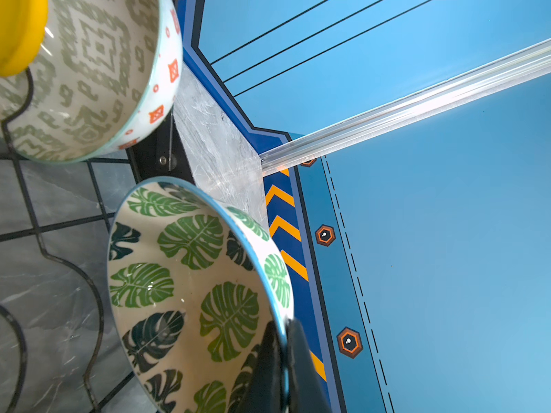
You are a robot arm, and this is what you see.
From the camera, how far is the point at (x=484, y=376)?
It's roughly 350 mm from the lens.
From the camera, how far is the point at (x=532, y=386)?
It's roughly 328 mm from the lens.
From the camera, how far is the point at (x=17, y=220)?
It's roughly 134 mm from the lens.
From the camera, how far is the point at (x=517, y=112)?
It's roughly 445 mm from the lens.
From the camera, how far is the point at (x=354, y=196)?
It's roughly 521 mm from the lens.
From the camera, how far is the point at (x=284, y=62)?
It's roughly 411 mm from the lens.
